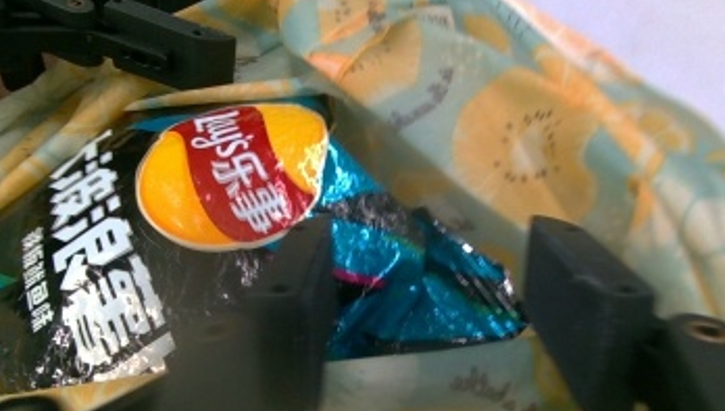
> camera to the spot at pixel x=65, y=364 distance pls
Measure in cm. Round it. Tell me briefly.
Depth: 10 centimeters.
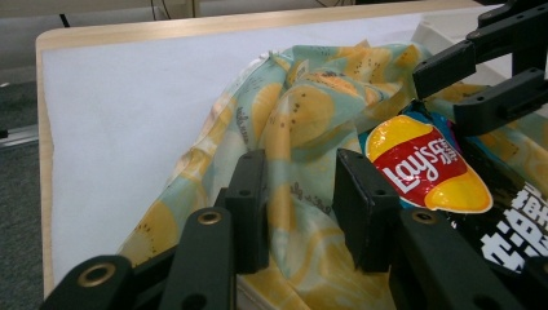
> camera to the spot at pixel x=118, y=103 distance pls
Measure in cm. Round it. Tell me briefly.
Depth: 22 centimeters.
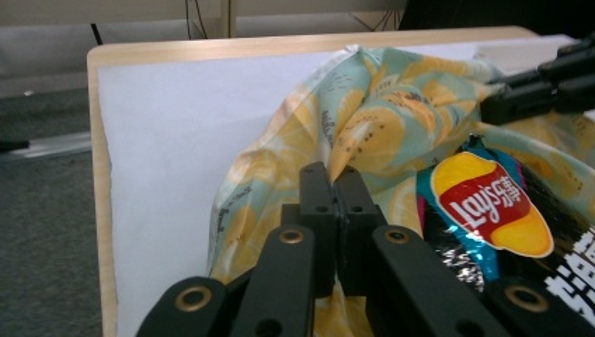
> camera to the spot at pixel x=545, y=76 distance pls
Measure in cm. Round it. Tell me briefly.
Depth: 20 centimeters.
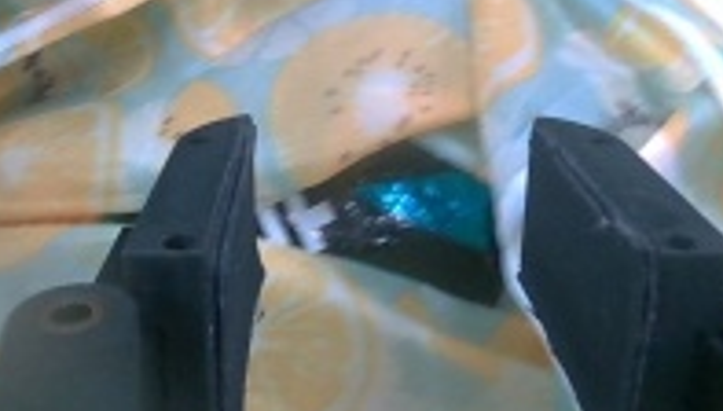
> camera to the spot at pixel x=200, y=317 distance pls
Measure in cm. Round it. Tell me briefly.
Depth: 7 centimeters.
